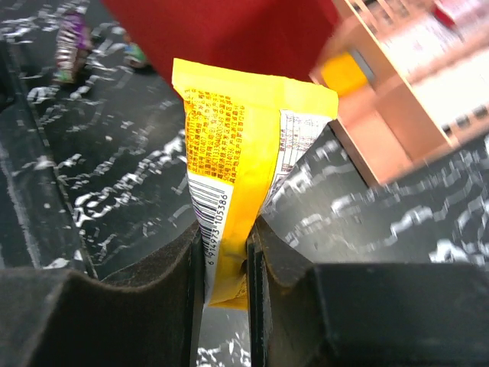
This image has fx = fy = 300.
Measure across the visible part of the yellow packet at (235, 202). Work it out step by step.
Real size ≈ 10.1 cm
Edges: (218, 304), (257, 74)
Apparent size = √((257 - 218)² + (304 - 74)²) = 233 px
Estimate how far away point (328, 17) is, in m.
0.17
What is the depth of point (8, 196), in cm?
46.2
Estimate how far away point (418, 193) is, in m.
0.36
